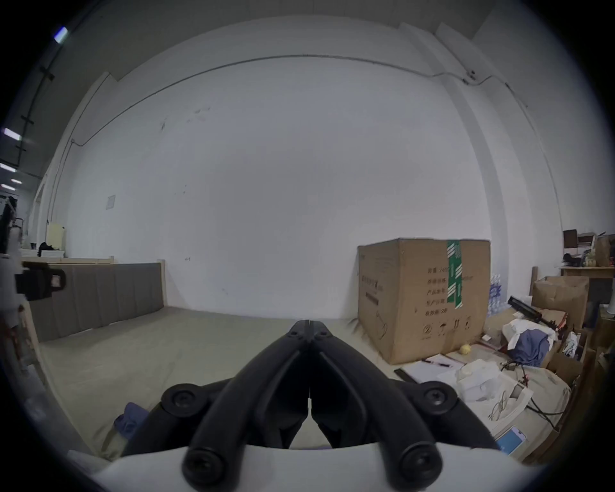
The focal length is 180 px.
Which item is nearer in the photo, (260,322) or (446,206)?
(260,322)

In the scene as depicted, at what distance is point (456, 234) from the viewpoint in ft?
3.846

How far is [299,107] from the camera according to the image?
1.270 metres

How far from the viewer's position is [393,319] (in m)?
0.601

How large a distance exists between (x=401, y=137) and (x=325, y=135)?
651 millimetres

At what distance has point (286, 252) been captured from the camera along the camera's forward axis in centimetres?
120.8

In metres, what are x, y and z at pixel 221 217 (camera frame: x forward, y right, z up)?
(1.231, -0.625, 0.213)

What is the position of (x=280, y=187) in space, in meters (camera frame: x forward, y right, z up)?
(1.233, -0.189, 0.417)

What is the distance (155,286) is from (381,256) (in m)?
1.552

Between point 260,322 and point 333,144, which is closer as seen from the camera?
point 260,322

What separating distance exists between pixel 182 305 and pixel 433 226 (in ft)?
6.833

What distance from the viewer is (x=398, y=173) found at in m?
1.213

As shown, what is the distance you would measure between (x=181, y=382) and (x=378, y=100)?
7.430 feet

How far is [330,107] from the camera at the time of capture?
126.1 centimetres

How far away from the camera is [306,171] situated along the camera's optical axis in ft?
4.050

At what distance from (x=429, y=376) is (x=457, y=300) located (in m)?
0.324

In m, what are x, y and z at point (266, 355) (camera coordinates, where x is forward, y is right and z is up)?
(0.072, -0.018, -0.049)

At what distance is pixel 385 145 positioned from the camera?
1.228 metres

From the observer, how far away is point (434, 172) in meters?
1.203

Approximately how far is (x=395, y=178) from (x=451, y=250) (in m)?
0.835
